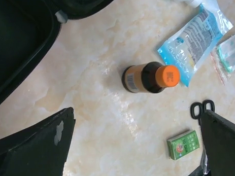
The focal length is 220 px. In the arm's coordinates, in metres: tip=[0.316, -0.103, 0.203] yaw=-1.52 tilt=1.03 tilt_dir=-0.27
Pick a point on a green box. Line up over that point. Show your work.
Green box: at (183, 144)
Where the gripper would land: (75, 109)
Gap right in the image ≈ 0.190 m
Gap up in the image ≈ -0.063 m
Image right, in the arm's axes = (cos(yaw), sin(yaw)) = (cos(-1.52), sin(-1.52)) = (0.051, -0.999)
Image up, in the arm's axes = (-sin(yaw), cos(yaw)) = (0.999, 0.051)
Move = gap right × image right + gap up × image up = 0.190 × (0.051, -0.999) + (-0.063) × (0.999, 0.051) = (-0.053, -0.193) m
New position = tip + move = (0.316, -0.103) + (-0.053, -0.193) = (0.263, -0.296) m
Length of the move = √((-0.053)² + (-0.193)²) = 0.200 m
Lined up to begin with (within 0.02 m)? 0.200 ≥ 0.02, so no
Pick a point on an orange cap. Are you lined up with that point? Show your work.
Orange cap: at (168, 75)
Where the gripper would land: (75, 109)
Gap right in the image ≈ 0.094 m
Gap up in the image ≈ 0.044 m
Image right, in the arm's axes = (cos(yaw), sin(yaw)) = (cos(-1.52), sin(-1.52)) = (0.051, -0.999)
Image up, in the arm's axes = (-sin(yaw), cos(yaw)) = (0.999, 0.051)
Move = gap right × image right + gap up × image up = 0.094 × (0.051, -0.999) + 0.044 × (0.999, 0.051) = (0.049, -0.092) m
New position = tip + move = (0.316, -0.103) + (0.049, -0.092) = (0.365, -0.195) m
Length of the move = √(0.049² + (-0.092)²) = 0.104 m
Lined up (within 0.02 m)? 0.104 ≥ 0.02, so no
